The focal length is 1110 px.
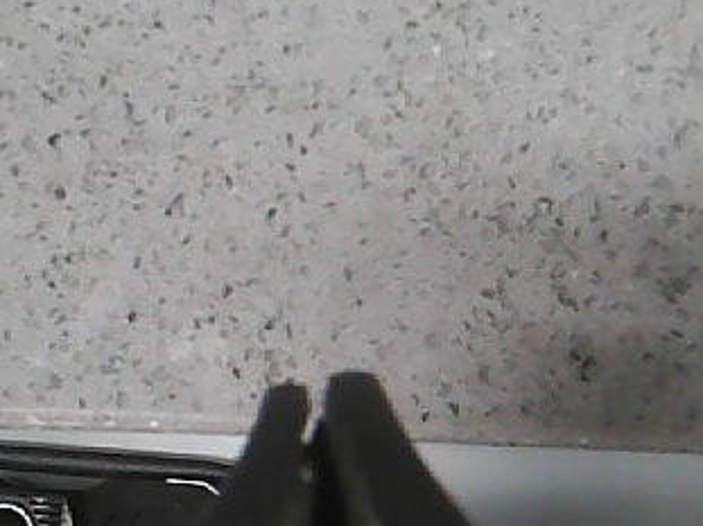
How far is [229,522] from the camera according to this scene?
0.087m

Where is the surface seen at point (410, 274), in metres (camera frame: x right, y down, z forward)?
(0.011, 0.002, 0.214)

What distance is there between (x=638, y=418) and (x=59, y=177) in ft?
0.391

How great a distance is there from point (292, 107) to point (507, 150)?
0.043 metres

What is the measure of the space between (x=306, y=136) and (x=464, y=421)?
0.204 ft

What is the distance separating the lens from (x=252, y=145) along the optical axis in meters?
0.218

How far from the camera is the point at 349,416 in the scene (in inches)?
4.11

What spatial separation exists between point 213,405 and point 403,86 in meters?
0.072

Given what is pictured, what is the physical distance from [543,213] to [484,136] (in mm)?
19

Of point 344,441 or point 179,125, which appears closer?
point 344,441

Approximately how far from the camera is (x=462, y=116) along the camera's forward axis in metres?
0.219

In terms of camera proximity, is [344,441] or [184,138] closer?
[344,441]

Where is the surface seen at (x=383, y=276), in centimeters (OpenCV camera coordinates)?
(0.6, 0.3, 21.4)

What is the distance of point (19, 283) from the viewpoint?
0.215 metres

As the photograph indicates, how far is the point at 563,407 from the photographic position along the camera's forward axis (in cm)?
21.0

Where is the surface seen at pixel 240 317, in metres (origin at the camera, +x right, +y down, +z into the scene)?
(-0.021, 0.010, 0.213)

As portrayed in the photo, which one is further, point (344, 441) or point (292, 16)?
point (292, 16)

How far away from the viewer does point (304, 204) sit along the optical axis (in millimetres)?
216

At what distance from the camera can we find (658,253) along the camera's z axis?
0.214m

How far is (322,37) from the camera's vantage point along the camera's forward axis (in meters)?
0.221

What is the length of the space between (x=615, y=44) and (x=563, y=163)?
2.7 centimetres
